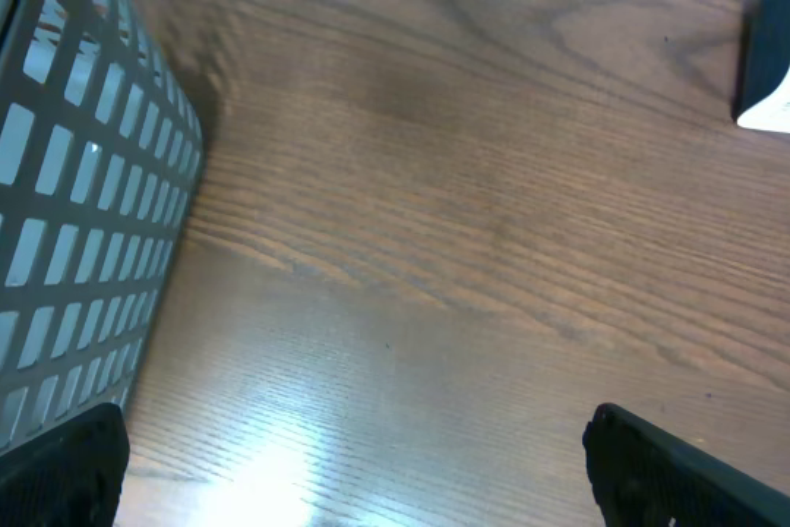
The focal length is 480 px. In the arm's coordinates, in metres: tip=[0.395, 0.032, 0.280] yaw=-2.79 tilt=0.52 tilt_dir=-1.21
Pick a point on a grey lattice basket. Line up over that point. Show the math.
Grey lattice basket: at (41, 133)
Spot straight below the gripper: (349, 329)
Error right in the image ≈ -0.112 m
Error up in the image ≈ 0.085 m
Image right, in the arm's axes = (cos(yaw), sin(yaw)) = (cos(-2.79), sin(-2.79)) = (-0.939, -0.344)
Image up, in the arm's axes = (-sin(yaw), cos(yaw)) = (0.344, -0.939)
Move = error right × image right + error up × image up = -0.112 × (-0.939, -0.344) + 0.085 × (0.344, -0.939) = (0.134, -0.041) m
Goal = tip + move = (0.395, 0.032) + (0.134, -0.041) = (0.529, -0.009) m
Length of the move = √(0.134² + (-0.041)²) = 0.140 m
Already lined up (within 0.02 m)? 0.140 ≥ 0.02, so no
